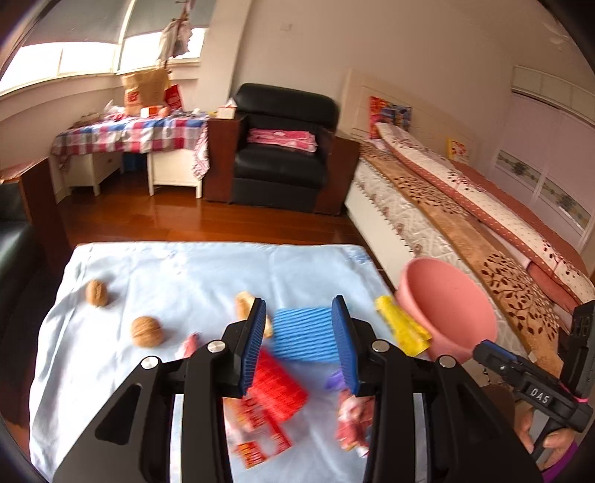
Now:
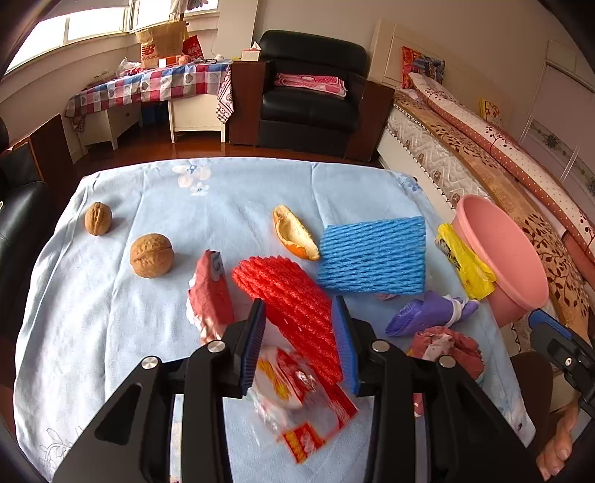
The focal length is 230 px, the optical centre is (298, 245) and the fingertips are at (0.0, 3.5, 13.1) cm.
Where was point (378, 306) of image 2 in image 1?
[318, 368]
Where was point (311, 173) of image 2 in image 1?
[269, 258]
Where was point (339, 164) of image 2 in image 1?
[294, 246]
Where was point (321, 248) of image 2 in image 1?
[274, 327]
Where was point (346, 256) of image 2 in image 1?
[291, 335]
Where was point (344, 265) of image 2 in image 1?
[290, 341]
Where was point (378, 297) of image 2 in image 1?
[318, 362]
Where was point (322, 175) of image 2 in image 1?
[279, 258]
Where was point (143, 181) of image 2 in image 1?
[131, 261]
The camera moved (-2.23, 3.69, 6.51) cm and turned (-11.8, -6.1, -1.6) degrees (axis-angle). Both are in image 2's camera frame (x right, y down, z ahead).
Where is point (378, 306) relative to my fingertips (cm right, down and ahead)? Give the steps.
Same point in image 1: (318, 368)
Lens distortion: too large to triangulate
Depth by eye ≈ 18.4 cm
Right of the camera ≈ 6.9 cm
Down from the camera ≈ 5.2 cm
Offset = (right, down, depth) − fingertips = (6.9, 5.2, 18.4) − (0.0, 3.5, 13.1) = (6.9, 1.7, 5.3) cm
Would closing now pinch that exact spot? no
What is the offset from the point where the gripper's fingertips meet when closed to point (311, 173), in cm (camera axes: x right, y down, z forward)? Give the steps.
Same point in image 1: (269, 258)
Lens distortion: too large to triangulate
Depth by eye ≈ 27.8 cm
Right of the camera ≈ 1.6 cm
Down from the camera ≈ -9.1 cm
Offset = (right, down, depth) − fingertips = (1.6, -9.1, 27.8) − (0.0, 3.5, 13.1) = (1.6, -12.6, 14.7) cm
Would closing now pinch that exact spot? no
